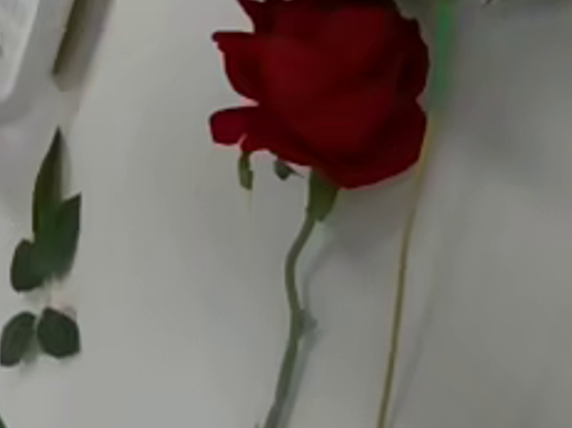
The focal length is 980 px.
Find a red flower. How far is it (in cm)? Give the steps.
Pixel: (345, 90)
Endpoints: (235, 84), (423, 90)
Size in the image = sqrt((423 - 235)**2 + (90 - 84)**2) = 188 px
Actual size ~ 7.4 cm
Depth = focal length * actual size / size in the image = 980 * 7.4 / 188 = 38.6 cm
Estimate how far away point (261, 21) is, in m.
0.387
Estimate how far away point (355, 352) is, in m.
0.401
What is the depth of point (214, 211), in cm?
49.4
